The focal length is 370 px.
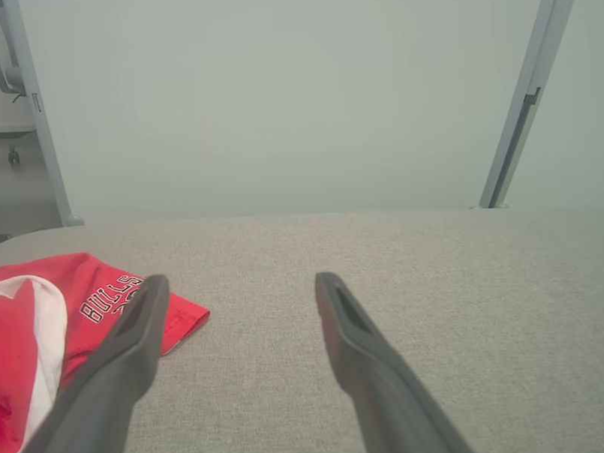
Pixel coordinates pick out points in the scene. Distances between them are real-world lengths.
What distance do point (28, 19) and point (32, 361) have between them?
0.70 m

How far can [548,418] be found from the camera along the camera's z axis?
26.0 cm

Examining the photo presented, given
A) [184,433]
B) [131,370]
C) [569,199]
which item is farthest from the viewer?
[569,199]

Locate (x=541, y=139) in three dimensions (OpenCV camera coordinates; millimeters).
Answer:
(534, -192, 913)

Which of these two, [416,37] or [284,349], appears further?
[416,37]

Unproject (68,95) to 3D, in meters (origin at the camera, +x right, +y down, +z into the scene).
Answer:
(-0.459, -0.262, 0.688)

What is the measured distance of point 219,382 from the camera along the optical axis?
258mm

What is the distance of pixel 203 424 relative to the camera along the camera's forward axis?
8.99 inches

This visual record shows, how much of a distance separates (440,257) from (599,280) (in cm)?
15.8

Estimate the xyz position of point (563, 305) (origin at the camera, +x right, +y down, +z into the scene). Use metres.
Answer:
(0.244, 0.075, 0.368)

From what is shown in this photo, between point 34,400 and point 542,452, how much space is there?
1.050 ft

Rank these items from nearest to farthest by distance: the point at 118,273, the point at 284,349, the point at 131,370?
the point at 131,370 → the point at 284,349 → the point at 118,273

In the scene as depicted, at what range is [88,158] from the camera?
29.49 inches

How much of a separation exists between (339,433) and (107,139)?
0.74m

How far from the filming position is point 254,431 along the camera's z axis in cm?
22.9

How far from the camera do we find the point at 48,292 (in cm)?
27.0

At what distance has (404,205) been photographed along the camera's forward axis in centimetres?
92.7

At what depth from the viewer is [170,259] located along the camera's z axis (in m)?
0.40

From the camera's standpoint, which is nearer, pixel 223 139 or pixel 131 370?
pixel 131 370

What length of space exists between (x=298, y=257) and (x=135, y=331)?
344 mm

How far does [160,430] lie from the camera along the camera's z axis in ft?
0.72

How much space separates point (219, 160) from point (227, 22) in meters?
0.26

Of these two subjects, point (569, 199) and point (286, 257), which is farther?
point (569, 199)
